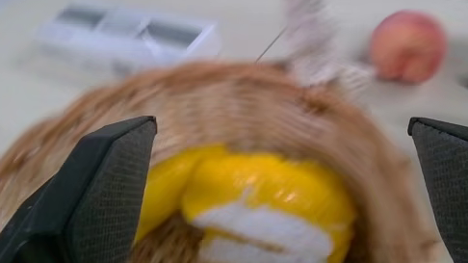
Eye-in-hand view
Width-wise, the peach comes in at 6 centimeters.
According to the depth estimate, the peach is 29 centimeters from the camera.
